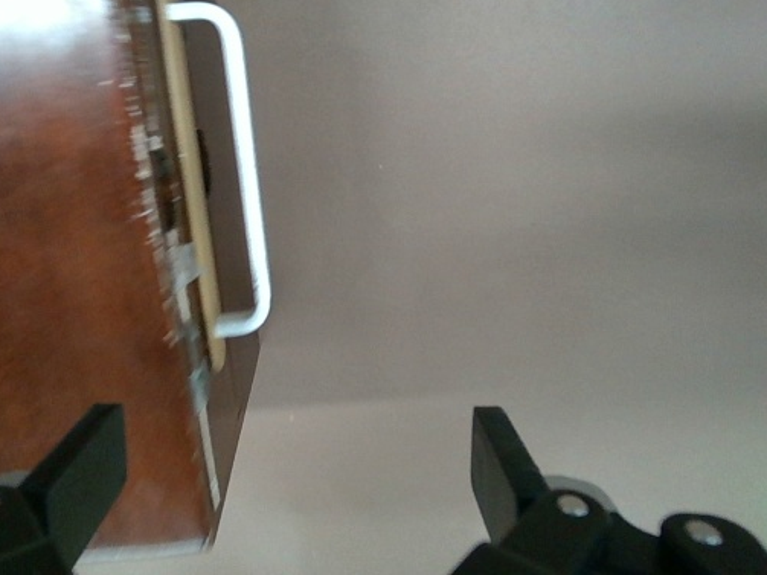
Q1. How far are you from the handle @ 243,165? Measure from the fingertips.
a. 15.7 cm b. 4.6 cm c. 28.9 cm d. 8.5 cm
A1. a.

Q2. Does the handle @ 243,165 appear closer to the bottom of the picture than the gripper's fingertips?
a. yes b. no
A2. b.

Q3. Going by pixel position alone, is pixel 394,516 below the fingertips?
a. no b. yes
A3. b.

